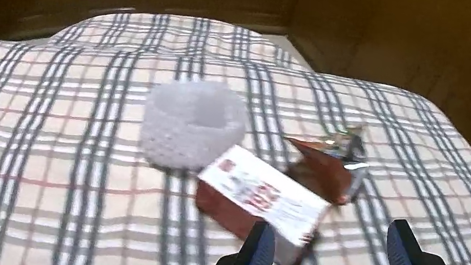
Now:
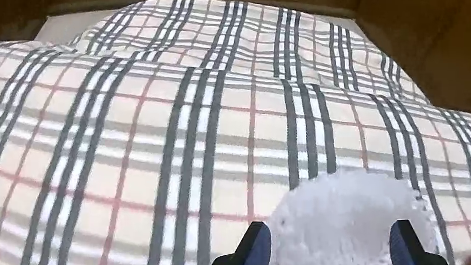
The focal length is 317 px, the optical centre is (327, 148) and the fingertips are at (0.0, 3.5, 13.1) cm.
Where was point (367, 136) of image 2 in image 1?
[229, 83]
